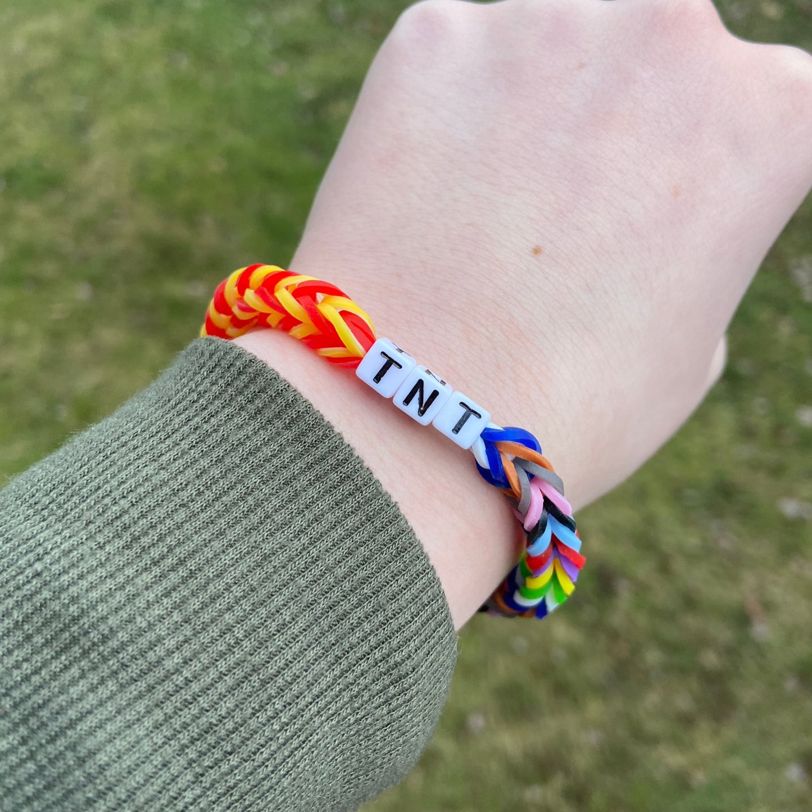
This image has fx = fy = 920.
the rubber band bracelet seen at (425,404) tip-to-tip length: 6 cm
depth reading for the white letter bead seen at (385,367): 13 cm
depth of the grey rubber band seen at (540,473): 13 cm
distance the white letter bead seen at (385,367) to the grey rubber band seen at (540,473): 3 cm
